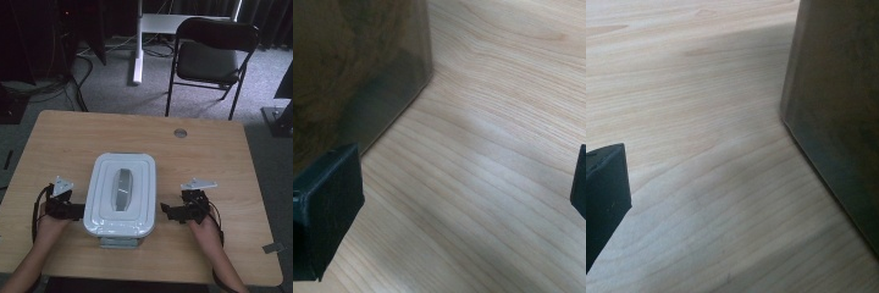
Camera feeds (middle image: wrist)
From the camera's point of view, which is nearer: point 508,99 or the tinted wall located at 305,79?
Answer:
The tinted wall located at 305,79
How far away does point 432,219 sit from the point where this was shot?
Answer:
141 millimetres
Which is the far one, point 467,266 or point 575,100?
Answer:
Point 575,100
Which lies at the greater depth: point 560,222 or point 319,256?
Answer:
Point 560,222
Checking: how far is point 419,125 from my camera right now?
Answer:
174 millimetres
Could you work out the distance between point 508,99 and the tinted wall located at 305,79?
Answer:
119 millimetres
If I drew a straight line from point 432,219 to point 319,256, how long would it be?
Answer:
78 millimetres
